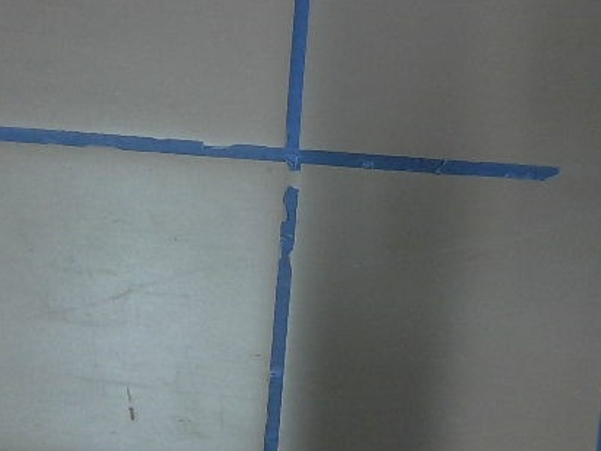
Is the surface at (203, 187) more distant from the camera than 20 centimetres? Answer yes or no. yes
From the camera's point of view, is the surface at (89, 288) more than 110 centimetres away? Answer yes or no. no
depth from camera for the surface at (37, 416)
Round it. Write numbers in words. forty-nine centimetres
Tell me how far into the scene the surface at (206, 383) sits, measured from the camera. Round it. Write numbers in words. forty-nine centimetres
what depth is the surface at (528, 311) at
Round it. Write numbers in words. forty-eight centimetres
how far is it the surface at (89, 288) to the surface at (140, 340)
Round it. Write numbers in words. five centimetres
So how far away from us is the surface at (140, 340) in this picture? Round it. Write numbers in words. forty-eight centimetres
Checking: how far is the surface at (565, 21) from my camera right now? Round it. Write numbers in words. forty-six centimetres
